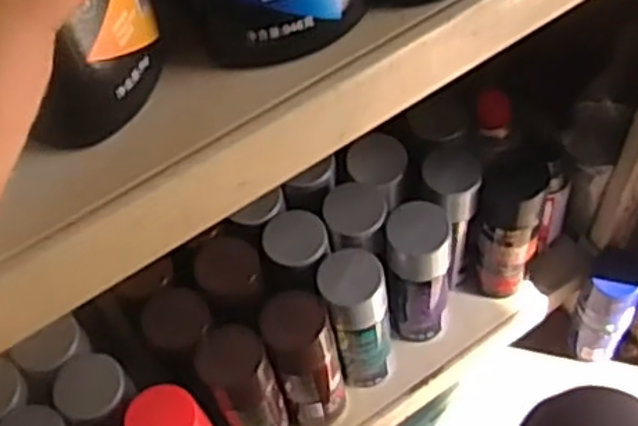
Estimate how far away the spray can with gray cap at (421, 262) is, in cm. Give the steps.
Edges: (419, 199), (415, 343)
Actual span ≈ 14.9 cm
Apparent span = √((419 - 415)² + (343 - 199)²) = 144 px
Focal length ≈ 820 px
Distance from the camera = focal length × actual span / apparent span = 820 × 14.9 / 144 = 84.8 cm
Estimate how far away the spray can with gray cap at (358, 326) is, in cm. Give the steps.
Edges: (341, 249), (383, 381)
Actual span ≈ 14.0 cm
Apparent span = √((383 - 341)² + (381 - 249)²) = 139 px
Distance from the camera = focal length × actual span / apparent span = 820 × 14.0 / 139 = 82.6 cm
